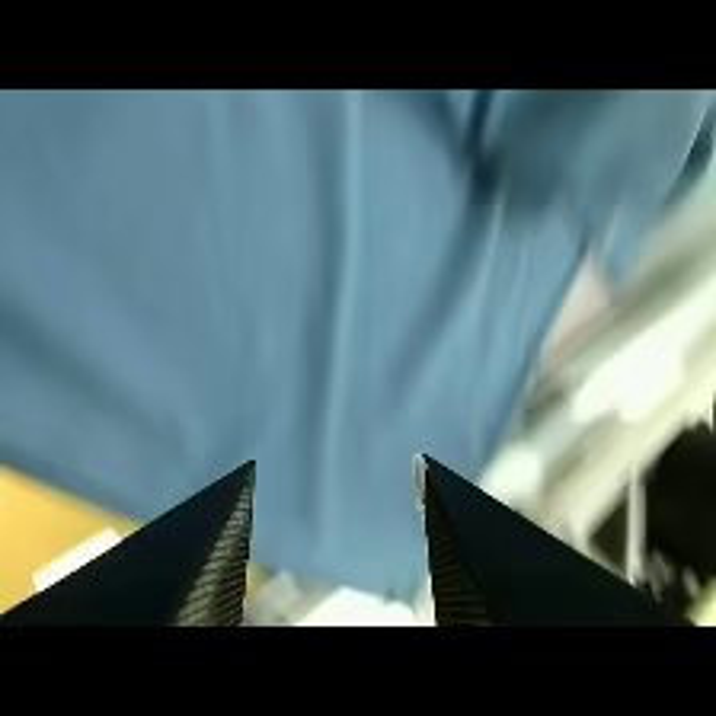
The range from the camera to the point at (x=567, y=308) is 54 centimetres.
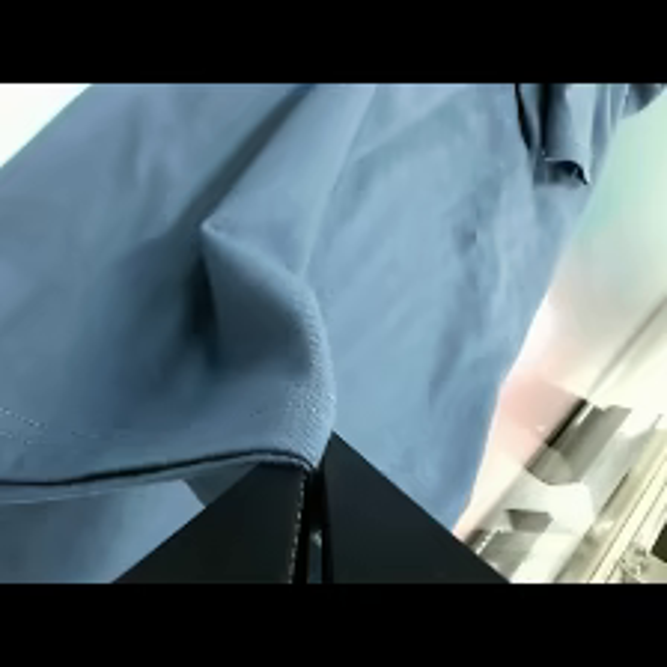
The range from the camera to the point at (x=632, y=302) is 58 centimetres.
